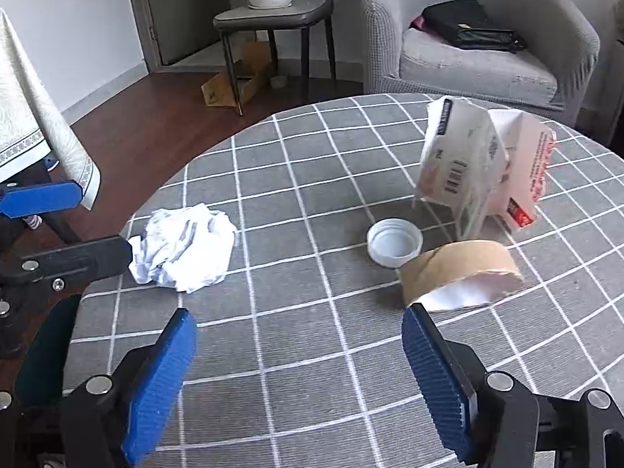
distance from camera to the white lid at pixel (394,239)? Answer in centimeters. I'd estimate 21.1 cm.
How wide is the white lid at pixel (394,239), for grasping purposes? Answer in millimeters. Looks like 32 mm.
